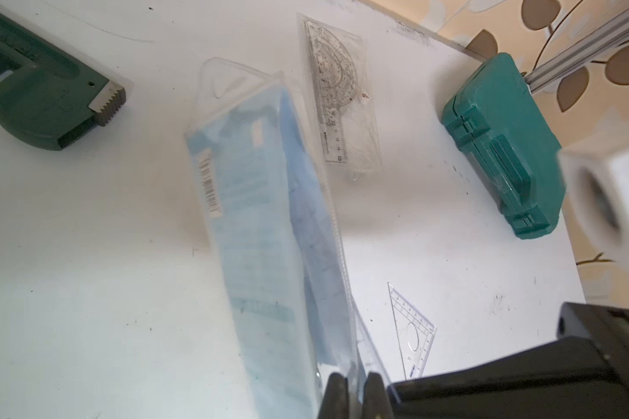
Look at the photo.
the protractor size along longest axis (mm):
95
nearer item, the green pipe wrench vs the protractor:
green pipe wrench
